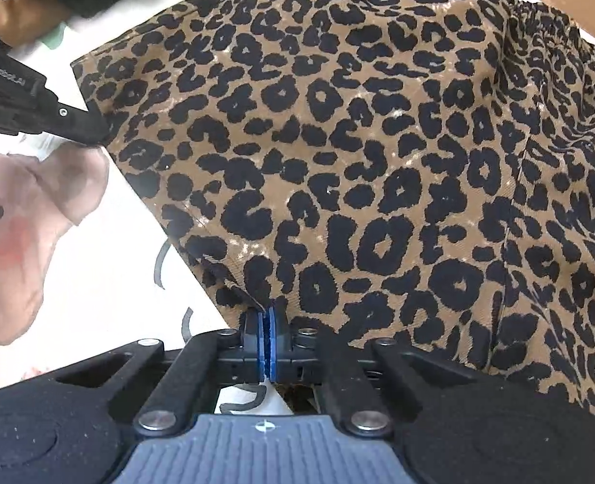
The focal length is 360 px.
Q: Distance of the leopard-print garment near (x=367, y=143) from camera < 40cm?
A: yes
Q: Which one's nearer, the spot at pixel (x=249, y=361) or the spot at pixel (x=271, y=267)? Tell me briefly.
A: Looks like the spot at pixel (x=249, y=361).
Q: What's the z-distance of the spot at pixel (x=556, y=198) from the camera? A rough figure will do. Tell me briefly.
A: Roughly 20cm.
Q: Estimate depth: the spot at pixel (x=248, y=291). A rough figure will do. Tell me briefly.
A: It's about 19cm away.
Q: Does the spot at pixel (x=245, y=64) or the spot at pixel (x=463, y=317) sit farther from the camera? Tell me briefly.
A: My answer is the spot at pixel (x=245, y=64).
Q: Can you estimate how far the leopard-print garment near (x=367, y=143) is from the spot at pixel (x=248, y=291)? A rough figure will do. Tell me briefly.
A: They're about 11cm apart.
